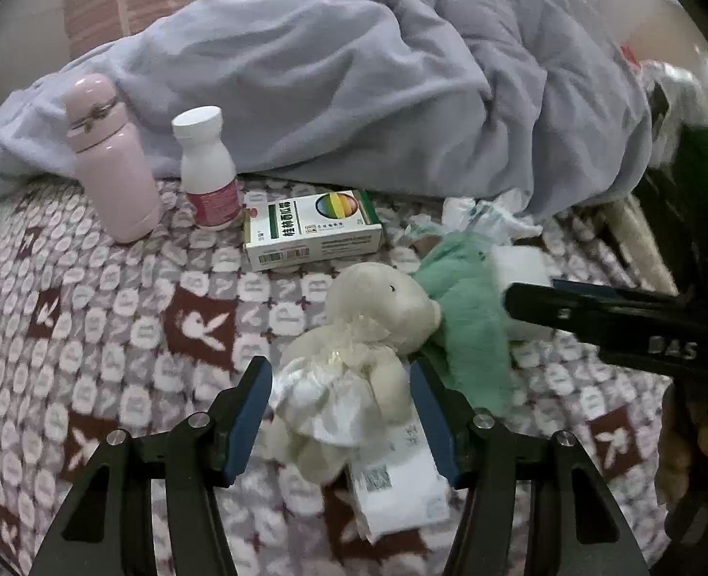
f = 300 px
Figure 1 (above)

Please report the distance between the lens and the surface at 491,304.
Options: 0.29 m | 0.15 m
0.15 m
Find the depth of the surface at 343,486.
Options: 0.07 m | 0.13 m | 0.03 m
0.13 m
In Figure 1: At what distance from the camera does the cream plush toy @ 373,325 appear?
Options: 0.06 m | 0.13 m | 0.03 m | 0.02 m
0.13 m
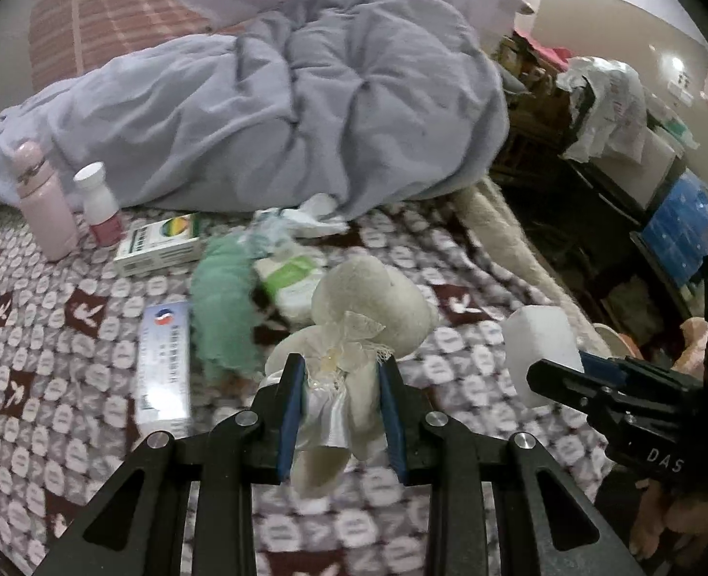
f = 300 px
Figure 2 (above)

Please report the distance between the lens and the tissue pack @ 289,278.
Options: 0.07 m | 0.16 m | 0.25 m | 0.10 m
0.25 m
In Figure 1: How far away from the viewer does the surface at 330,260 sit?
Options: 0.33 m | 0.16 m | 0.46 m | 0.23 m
0.23 m
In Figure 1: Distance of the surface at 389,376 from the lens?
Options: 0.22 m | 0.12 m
0.12 m
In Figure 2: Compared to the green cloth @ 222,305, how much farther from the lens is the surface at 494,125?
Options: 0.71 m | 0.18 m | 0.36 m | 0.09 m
0.09 m
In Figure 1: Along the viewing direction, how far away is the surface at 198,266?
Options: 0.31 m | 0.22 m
0.22 m
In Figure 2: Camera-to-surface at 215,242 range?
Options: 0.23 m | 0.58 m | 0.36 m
0.23 m
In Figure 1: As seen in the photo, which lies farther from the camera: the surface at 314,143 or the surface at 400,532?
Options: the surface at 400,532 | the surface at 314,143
the surface at 314,143
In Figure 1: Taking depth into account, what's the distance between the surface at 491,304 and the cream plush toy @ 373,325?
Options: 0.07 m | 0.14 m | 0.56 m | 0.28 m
0.07 m
